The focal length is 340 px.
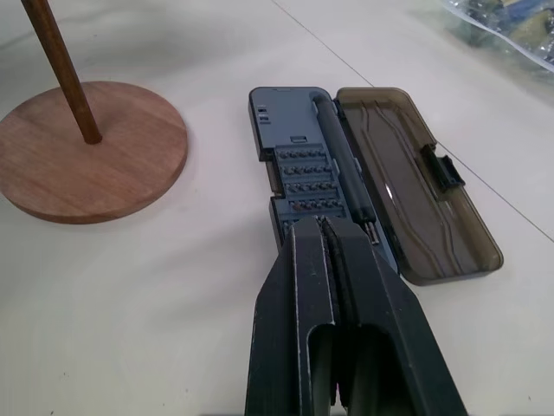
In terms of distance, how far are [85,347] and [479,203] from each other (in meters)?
0.34

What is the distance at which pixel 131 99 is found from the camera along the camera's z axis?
0.30 m

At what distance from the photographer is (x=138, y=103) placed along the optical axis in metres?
0.29

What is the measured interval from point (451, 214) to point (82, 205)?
28.8 cm

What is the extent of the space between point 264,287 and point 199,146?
9.84 inches

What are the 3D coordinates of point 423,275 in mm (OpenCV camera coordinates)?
(110, 50, 251)

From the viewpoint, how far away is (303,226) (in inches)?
3.24

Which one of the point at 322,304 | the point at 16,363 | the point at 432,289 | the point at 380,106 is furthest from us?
the point at 380,106

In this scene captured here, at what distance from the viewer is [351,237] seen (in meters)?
0.08

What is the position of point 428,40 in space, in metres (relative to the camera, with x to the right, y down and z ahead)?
(0.218, -0.237, 0.481)

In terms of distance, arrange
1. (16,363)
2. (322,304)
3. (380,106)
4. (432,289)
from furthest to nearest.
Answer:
1. (380,106)
2. (432,289)
3. (16,363)
4. (322,304)

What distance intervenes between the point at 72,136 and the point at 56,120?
2.2 centimetres

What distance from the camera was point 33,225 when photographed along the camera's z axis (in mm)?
232

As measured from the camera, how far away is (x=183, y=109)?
12.70 inches

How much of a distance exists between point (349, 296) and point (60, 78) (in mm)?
231

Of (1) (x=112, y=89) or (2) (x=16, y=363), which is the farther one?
(1) (x=112, y=89)

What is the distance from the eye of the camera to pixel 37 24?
18.7 centimetres

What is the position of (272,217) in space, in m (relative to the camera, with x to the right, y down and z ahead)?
(-0.001, 0.007, 0.258)

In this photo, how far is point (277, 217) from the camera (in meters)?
0.25

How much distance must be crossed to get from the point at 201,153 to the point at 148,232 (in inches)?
3.42

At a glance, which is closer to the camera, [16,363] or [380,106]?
[16,363]

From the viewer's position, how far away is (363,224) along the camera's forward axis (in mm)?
250

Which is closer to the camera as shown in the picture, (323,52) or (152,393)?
(152,393)
